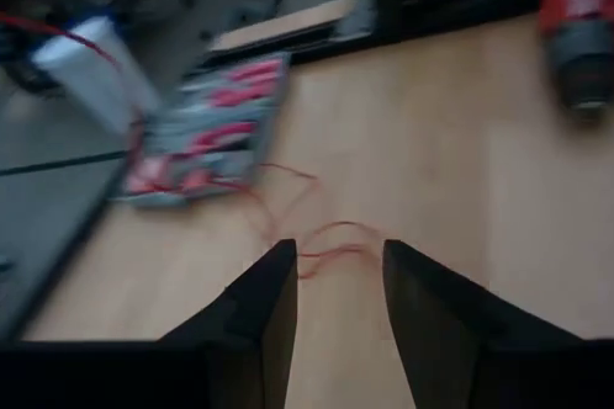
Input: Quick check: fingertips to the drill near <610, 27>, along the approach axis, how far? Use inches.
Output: 9.9 in
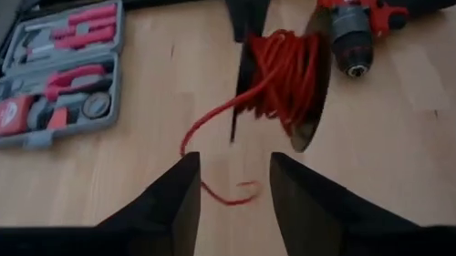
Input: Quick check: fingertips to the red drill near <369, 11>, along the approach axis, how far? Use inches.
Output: 11.5 in
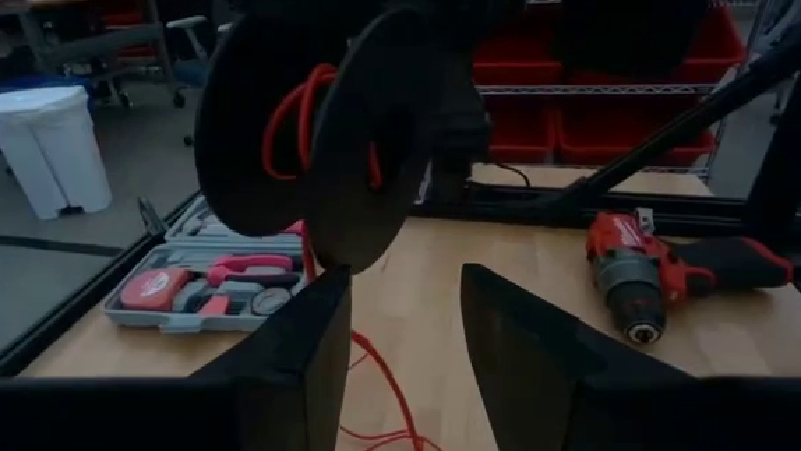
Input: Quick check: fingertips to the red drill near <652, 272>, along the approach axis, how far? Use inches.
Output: 10.7 in
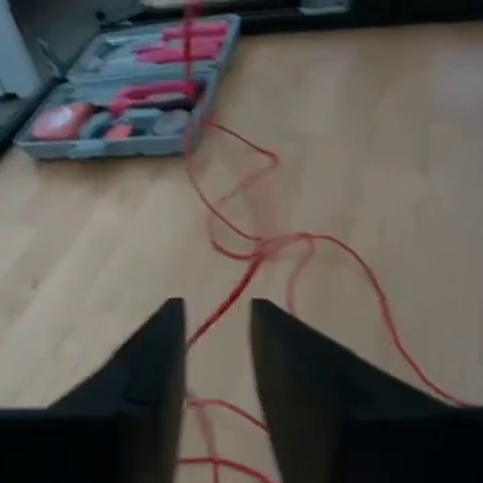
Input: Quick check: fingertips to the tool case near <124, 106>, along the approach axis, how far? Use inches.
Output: 15.3 in
